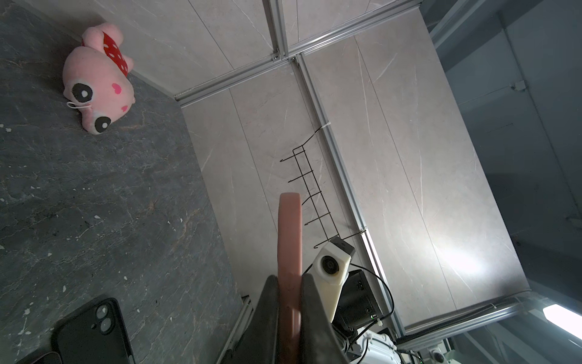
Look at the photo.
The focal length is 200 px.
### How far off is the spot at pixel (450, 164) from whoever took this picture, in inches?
28.1 in

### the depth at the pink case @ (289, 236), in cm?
8.4 cm

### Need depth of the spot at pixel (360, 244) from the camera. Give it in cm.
72.0 cm

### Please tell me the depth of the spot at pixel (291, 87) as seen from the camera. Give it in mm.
768 mm

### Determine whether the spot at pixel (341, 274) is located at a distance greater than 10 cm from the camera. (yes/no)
yes

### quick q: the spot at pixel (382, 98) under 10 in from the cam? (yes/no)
no

